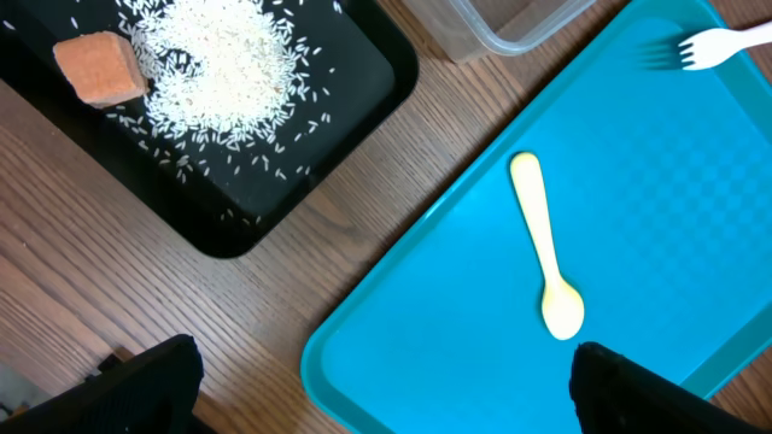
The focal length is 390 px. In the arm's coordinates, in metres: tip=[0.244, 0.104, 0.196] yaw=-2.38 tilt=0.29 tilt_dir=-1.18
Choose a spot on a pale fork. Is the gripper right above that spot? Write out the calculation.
Pale fork: at (714, 44)
Where the gripper would land: (356, 213)
Error right in the picture ≈ 0.248 m
Error up in the picture ≈ 0.123 m
Picture right, in the arm's axes = (cos(yaw), sin(yaw)) = (cos(-2.38), sin(-2.38)) = (-0.724, -0.690)
Picture up, in the arm's axes = (-sin(yaw), cos(yaw)) = (0.690, -0.724)
Move = error right · picture right + error up · picture up = 0.248 · (-0.724, -0.690) + 0.123 · (0.690, -0.724) = (-0.095, -0.260) m
New position = tip + move = (0.244, 0.104) + (-0.095, -0.260) = (0.149, -0.156) m
Length of the move = √((-0.095)² + (-0.260)²) = 0.277 m
Lined up (within 0.02 m)? 0.277 ≥ 0.02, so no
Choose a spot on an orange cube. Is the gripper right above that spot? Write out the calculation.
Orange cube: at (94, 56)
Where the gripper would land: (356, 213)
Error right in the picture ≈ -0.157 m
Error up in the picture ≈ 0.103 m
Picture right, in the arm's axes = (cos(yaw), sin(yaw)) = (cos(-2.38), sin(-2.38)) = (-0.724, -0.690)
Picture up, in the arm's axes = (-sin(yaw), cos(yaw)) = (0.690, -0.724)
Move = error right · picture right + error up · picture up = -0.157 · (-0.724, -0.690) + 0.103 · (0.690, -0.724) = (0.185, 0.034) m
New position = tip + move = (0.244, 0.104) + (0.185, 0.034) = (0.429, 0.138) m
Length of the move = √(0.185² + 0.034²) = 0.188 m
Lined up (within 0.02 m)? 0.188 ≥ 0.02, so no
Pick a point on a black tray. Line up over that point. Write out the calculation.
Black tray: at (368, 52)
Where the gripper would land: (356, 213)
Error right in the picture ≈ 0.009 m
Error up in the picture ≈ 0.114 m
Picture right, in the arm's axes = (cos(yaw), sin(yaw)) = (cos(-2.38), sin(-2.38)) = (-0.724, -0.690)
Picture up, in the arm's axes = (-sin(yaw), cos(yaw)) = (0.690, -0.724)
Move = error right · picture right + error up · picture up = 0.009 · (-0.724, -0.690) + 0.114 · (0.690, -0.724) = (0.072, -0.089) m
New position = tip + move = (0.244, 0.104) + (0.072, -0.089) = (0.316, 0.015) m
Length of the move = √(0.072² + (-0.089)²) = 0.114 m
Lined up before the move (within 0.02 m)? 0.114 ≥ 0.02, so no
